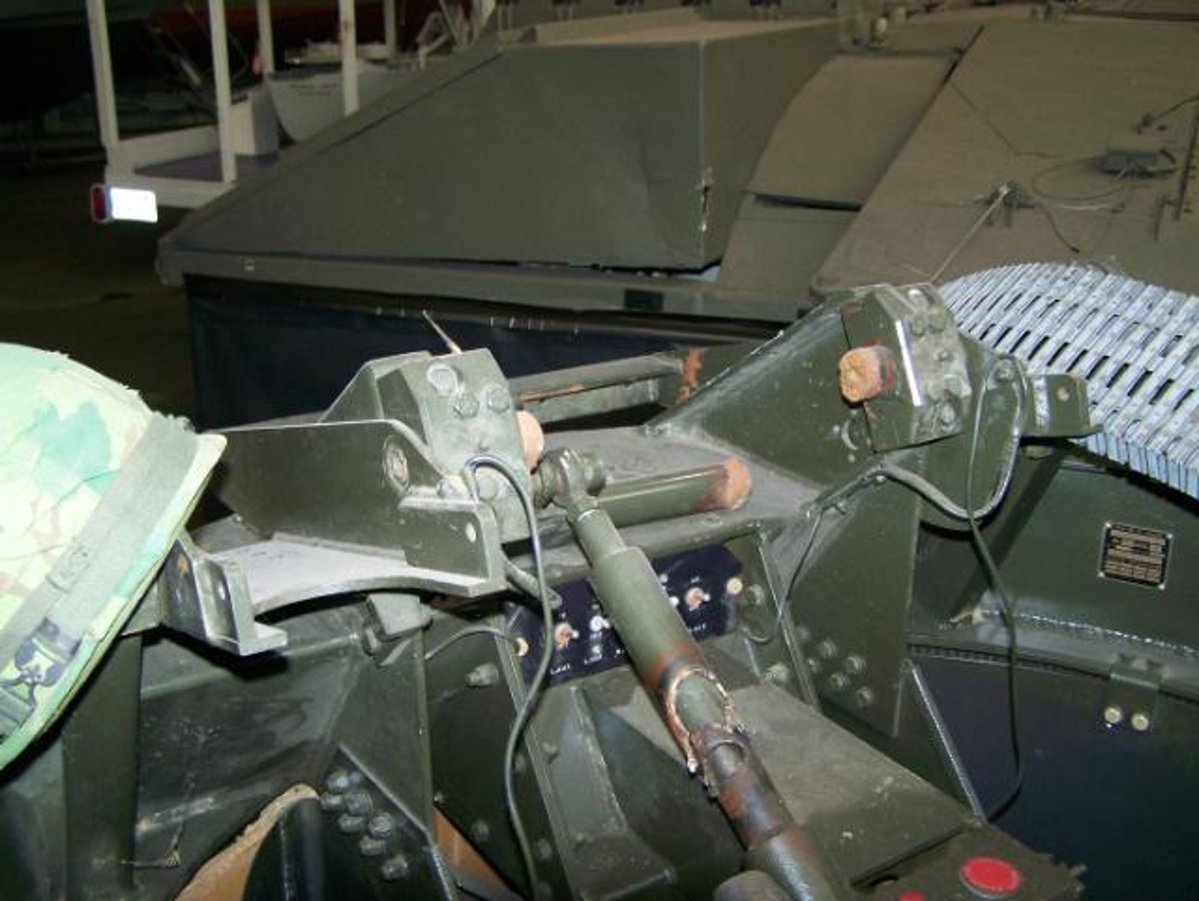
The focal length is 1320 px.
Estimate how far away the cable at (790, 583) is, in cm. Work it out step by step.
Edge pixels: (821, 498), (761, 646)
True size ≈ 13.6 cm
Size in the image = √((821 − 761)² + (646 − 498)²) = 160 px
Depth = focal length × true size ÷ size in the image = 1320 × 13.6 ÷ 160 = 112.2 cm
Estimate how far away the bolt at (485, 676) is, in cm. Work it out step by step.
Edge pixels: (465, 677), (500, 677)
True size ≈ 3.4 cm
Size in the image = 500 − 465 = 35 px
Depth = focal length × true size ÷ size in the image = 1320 × 3.4 ÷ 35 = 128.2 cm
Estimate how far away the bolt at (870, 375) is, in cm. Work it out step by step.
Edge pixels: (864, 346), (864, 403)
True size ≈ 4.3 cm
Size in the image = 403 − 346 = 57 px
Depth = focal length × true size ÷ size in the image = 1320 × 4.3 ÷ 57 = 99.6 cm
